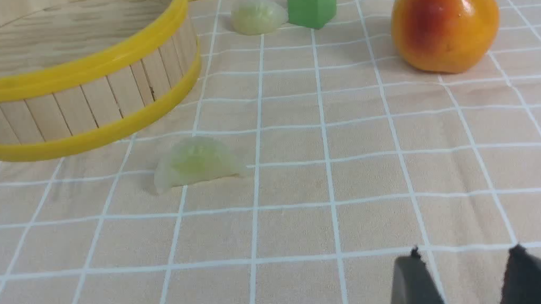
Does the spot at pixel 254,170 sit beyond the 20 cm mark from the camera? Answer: Yes
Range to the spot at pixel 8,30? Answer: 46.9 cm
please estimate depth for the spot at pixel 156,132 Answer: 37.3 cm
